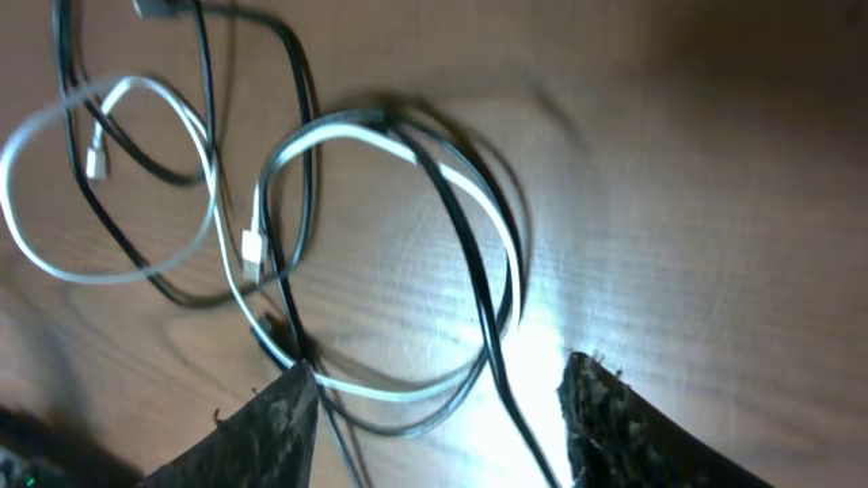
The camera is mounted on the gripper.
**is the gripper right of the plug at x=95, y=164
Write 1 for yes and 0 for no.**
1

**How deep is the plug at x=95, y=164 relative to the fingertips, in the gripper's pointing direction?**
22 centimetres

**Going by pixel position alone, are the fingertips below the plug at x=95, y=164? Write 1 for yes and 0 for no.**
1

